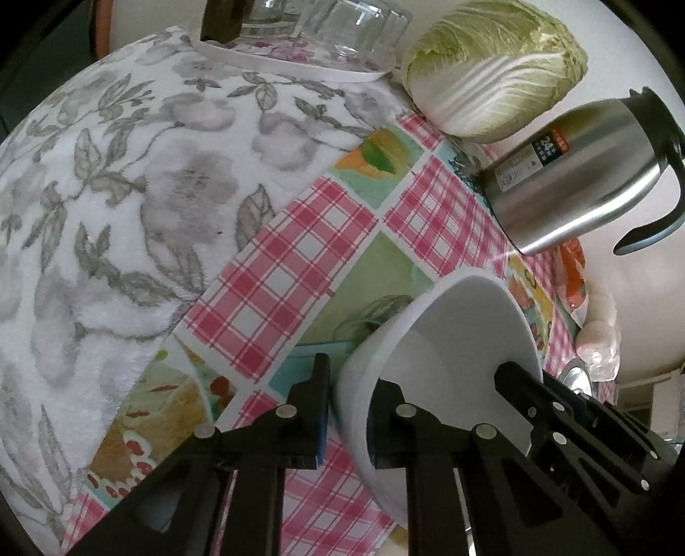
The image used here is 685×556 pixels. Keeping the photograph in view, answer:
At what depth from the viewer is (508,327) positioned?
4.55 inches

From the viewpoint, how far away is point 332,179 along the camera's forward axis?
0.530 ft

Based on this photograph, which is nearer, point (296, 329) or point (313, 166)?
point (296, 329)

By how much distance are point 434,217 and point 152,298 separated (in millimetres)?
195

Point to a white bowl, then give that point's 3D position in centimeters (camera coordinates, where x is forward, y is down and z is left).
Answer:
(463,334), at (13.3, 2.2, -6.7)

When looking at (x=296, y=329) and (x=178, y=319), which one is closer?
(x=178, y=319)

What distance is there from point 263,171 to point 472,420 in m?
0.198

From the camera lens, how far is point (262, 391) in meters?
0.115

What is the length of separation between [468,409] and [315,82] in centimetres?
29.6

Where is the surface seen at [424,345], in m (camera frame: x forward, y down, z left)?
(0.147, 0.030, -0.049)

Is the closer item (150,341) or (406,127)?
(150,341)

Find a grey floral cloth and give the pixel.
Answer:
(107, 205)

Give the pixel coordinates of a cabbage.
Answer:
(496, 64)

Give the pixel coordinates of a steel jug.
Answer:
(587,170)

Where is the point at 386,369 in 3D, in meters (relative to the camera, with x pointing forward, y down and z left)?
(0.137, 0.041, -0.025)

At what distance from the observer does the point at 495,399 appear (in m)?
0.124

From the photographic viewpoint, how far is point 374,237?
162 mm

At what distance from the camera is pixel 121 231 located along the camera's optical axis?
0.332ft

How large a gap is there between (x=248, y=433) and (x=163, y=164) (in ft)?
0.503

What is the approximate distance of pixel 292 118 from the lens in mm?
164

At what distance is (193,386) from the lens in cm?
10.3
